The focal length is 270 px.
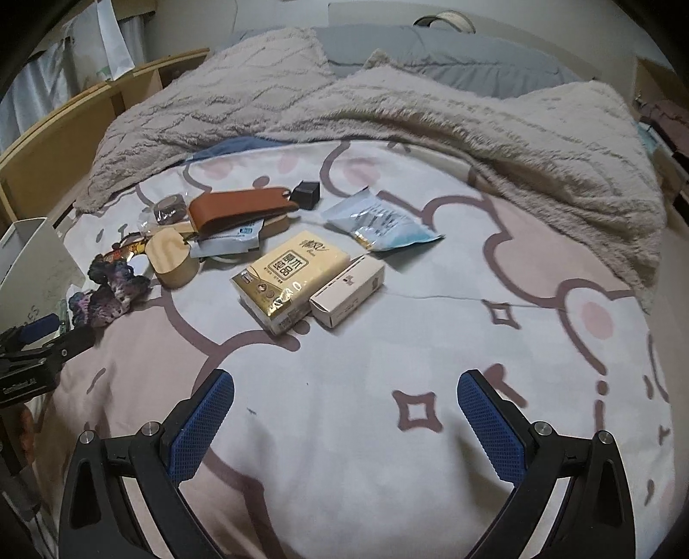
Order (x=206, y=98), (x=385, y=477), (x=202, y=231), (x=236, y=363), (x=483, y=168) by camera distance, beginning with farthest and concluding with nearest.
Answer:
(x=206, y=98)
(x=483, y=168)
(x=202, y=231)
(x=236, y=363)
(x=385, y=477)

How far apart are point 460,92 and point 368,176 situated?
32.8 cm

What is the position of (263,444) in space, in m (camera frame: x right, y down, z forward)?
(-0.048, 0.086, 0.131)

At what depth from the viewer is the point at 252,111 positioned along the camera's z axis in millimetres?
433

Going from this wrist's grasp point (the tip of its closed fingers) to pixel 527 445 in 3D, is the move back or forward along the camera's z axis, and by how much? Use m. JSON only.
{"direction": "back", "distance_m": 0.073}

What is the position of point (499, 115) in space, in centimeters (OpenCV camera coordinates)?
(21.3, -25.3, 26.1)

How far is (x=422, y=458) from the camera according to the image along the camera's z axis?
0.121 m

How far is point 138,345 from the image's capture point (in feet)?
0.577

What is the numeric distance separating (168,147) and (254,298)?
19.12 inches

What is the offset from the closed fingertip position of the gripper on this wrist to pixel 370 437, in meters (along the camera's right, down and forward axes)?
(0.012, 0.042, 0.003)

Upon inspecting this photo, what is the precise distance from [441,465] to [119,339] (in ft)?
0.911

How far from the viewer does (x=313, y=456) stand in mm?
127

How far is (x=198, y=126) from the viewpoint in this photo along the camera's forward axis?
0.407 meters

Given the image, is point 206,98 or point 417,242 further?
point 206,98

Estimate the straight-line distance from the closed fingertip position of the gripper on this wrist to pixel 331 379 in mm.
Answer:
32

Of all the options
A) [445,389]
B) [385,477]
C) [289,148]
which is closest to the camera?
[385,477]

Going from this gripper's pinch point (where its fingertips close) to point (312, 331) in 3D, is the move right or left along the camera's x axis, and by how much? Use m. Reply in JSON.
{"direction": "left", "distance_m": 0.024}

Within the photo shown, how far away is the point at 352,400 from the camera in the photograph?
146mm

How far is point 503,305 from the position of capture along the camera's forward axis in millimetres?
178

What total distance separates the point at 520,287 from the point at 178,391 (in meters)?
0.275

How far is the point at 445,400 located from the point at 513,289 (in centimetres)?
11.2

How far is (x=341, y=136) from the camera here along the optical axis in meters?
0.334

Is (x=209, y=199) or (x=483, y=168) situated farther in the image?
(x=483, y=168)

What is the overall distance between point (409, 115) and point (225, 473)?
0.406 meters

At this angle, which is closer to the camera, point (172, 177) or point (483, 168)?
point (483, 168)

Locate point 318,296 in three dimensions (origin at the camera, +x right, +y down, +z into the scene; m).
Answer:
(-0.018, 0.000, 0.170)

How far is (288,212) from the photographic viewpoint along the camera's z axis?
0.241 m
